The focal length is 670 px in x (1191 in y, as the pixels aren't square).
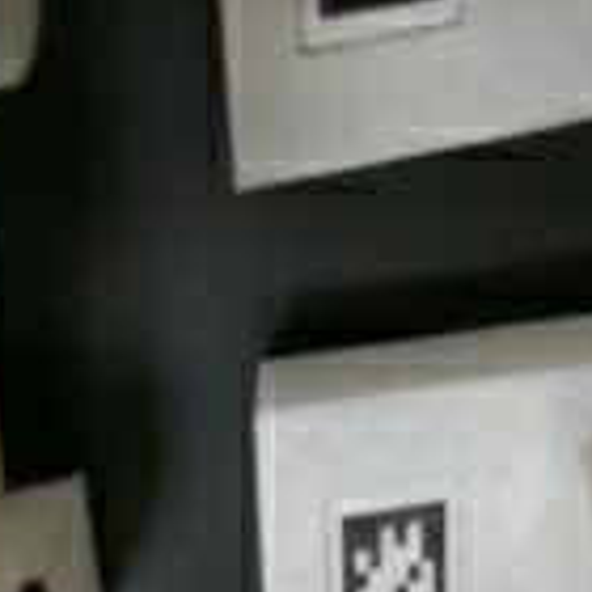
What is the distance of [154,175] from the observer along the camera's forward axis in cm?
12.6

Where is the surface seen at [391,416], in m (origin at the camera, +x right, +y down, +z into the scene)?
(0.018, 0.013, 0.124)

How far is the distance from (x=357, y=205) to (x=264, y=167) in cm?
2.2

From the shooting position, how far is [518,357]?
0.414 feet

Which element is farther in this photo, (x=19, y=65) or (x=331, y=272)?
(x=331, y=272)

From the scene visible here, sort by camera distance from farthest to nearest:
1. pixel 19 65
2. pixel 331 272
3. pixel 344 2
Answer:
pixel 331 272 → pixel 344 2 → pixel 19 65

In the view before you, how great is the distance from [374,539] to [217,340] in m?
0.04

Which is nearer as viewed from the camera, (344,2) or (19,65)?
(19,65)

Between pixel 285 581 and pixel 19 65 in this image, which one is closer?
pixel 19 65

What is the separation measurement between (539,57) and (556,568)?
0.192ft

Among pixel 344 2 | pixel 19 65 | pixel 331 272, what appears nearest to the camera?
pixel 19 65

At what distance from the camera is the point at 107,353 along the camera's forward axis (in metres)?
0.13

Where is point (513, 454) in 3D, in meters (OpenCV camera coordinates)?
(0.042, 0.017, 0.125)

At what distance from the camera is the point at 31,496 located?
13.5cm

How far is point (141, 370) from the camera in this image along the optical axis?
5.26 inches

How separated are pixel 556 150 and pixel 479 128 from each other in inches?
0.88

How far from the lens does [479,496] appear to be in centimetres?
12.7

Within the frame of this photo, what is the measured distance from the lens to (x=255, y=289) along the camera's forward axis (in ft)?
0.43

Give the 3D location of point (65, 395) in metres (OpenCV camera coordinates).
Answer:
(-0.045, 0.011, 0.135)

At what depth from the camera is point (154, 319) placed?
0.432 ft

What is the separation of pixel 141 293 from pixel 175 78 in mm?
25

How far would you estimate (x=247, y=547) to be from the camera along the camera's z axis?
0.14 meters
